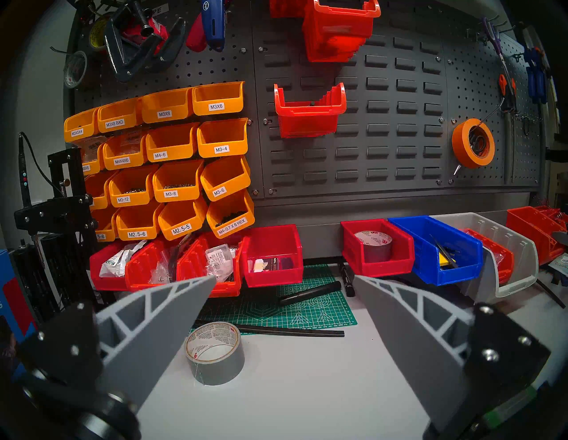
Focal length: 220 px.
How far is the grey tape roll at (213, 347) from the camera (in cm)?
34.2
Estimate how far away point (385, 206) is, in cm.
51.6
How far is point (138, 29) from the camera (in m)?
0.290
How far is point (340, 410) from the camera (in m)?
0.243
